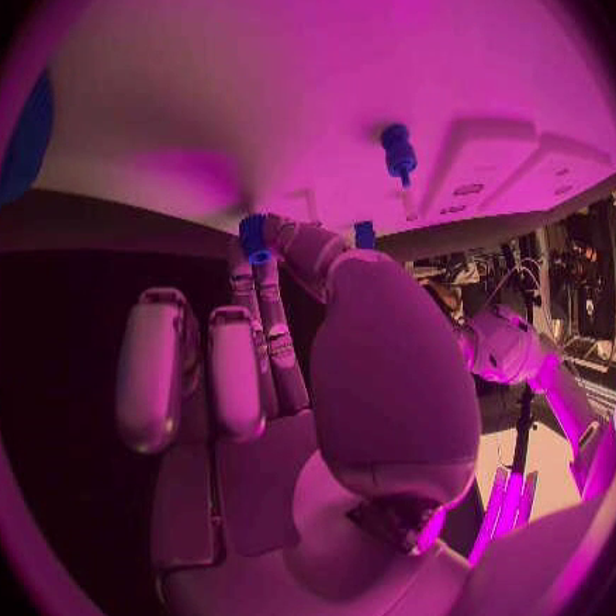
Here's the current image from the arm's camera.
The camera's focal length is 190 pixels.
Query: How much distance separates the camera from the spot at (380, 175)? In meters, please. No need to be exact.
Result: 0.10
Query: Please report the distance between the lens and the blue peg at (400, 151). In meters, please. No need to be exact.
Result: 0.06
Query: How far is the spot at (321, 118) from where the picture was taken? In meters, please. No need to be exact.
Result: 0.06
